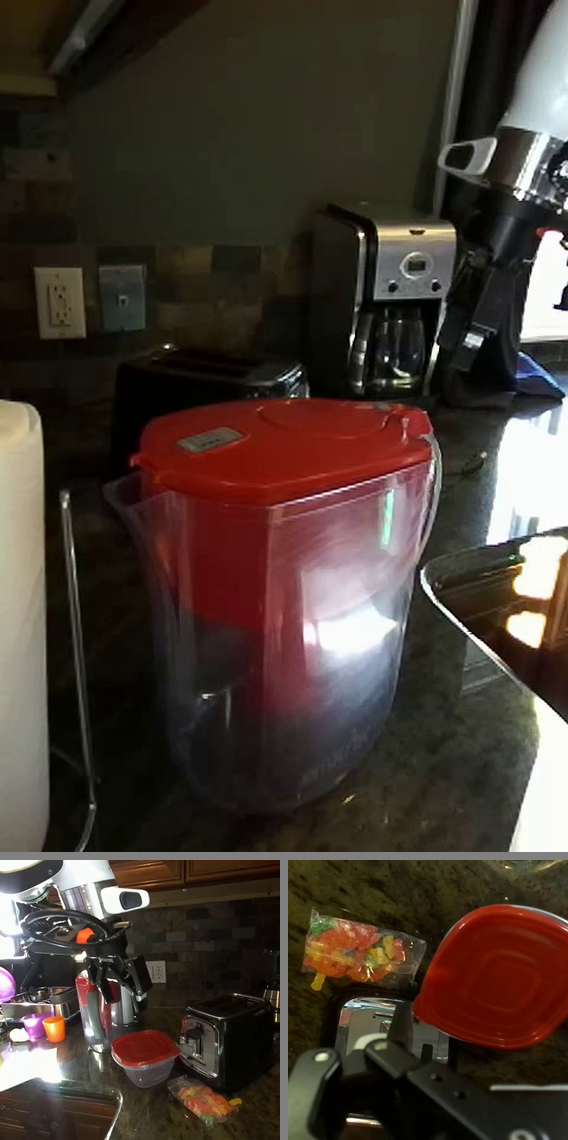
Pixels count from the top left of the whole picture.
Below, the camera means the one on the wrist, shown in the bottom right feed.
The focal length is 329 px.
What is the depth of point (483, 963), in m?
0.311
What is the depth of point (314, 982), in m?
0.425
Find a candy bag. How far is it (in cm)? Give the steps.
Position in the image: (352, 951)
Edges: (304, 946), (414, 976)
Span in the image = sqrt((414 - 304)^2 + (976 - 946)^2) = 114 px
Actual span ≈ 13.3 cm
Distance = focal length * actual span / span in the image = 329 * 13.3 / 114 = 38.4 cm
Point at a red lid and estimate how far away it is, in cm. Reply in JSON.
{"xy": [510, 976], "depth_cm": 32.3}
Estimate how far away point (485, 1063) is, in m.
0.536
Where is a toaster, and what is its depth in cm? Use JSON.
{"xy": [368, 1014], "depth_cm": 38.3}
